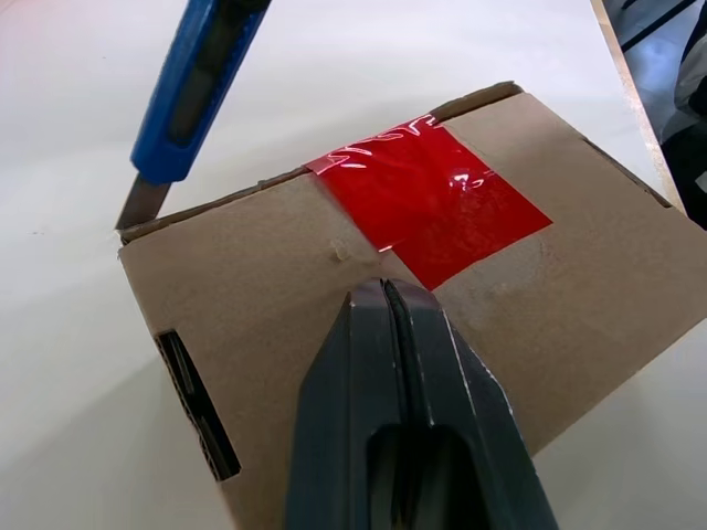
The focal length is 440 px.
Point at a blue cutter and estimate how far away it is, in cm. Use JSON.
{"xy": [217, 30], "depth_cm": 8.2}
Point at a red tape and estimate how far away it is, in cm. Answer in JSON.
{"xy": [418, 193], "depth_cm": 11.9}
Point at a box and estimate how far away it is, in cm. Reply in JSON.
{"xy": [241, 278], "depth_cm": 10.1}
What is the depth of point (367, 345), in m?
0.072
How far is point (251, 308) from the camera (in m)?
0.097
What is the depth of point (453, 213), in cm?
11.7
